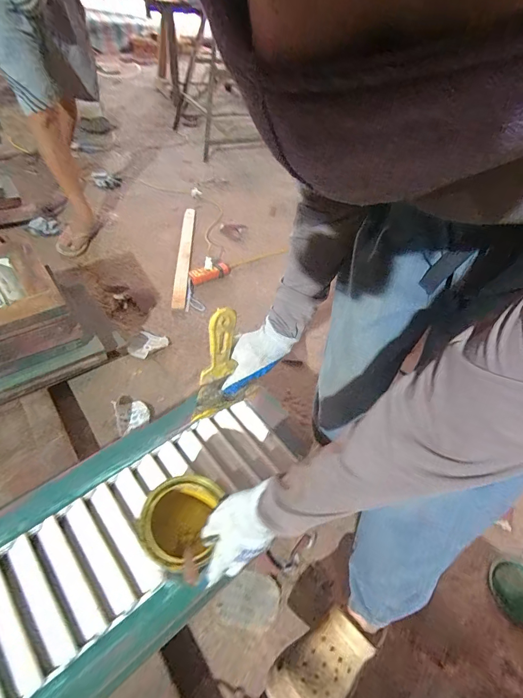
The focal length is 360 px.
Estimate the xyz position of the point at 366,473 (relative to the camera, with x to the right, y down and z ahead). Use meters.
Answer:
(0.083, 0.099, 0.289)

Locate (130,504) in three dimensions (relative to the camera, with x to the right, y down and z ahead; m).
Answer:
(-0.209, 0.248, 0.583)

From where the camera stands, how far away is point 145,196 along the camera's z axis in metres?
1.769

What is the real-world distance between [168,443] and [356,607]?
41.9 centimetres

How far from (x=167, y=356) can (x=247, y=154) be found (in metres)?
1.549

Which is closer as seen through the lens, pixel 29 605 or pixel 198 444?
pixel 29 605

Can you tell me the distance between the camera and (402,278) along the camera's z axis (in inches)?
19.04

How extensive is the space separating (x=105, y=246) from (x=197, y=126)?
4.884ft

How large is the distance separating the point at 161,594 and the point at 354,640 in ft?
1.070

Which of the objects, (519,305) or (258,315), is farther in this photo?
(258,315)

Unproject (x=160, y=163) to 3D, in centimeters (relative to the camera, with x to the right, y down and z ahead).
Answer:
(-57.8, -105.7, 207.4)

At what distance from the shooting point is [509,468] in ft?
0.741

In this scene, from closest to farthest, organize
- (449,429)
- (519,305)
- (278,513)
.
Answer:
(519,305), (449,429), (278,513)

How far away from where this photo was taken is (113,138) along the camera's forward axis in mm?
2276

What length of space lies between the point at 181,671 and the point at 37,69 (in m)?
1.718

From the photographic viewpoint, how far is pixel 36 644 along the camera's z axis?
0.459m

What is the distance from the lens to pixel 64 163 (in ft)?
4.783

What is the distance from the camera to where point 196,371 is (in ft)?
3.564

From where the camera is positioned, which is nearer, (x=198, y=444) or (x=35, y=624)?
(x=35, y=624)

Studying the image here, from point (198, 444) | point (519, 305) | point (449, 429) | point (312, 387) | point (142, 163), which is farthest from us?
point (142, 163)

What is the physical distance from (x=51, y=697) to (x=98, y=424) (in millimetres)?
581

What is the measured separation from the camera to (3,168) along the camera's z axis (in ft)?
5.621

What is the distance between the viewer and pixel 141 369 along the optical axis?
1.072 meters
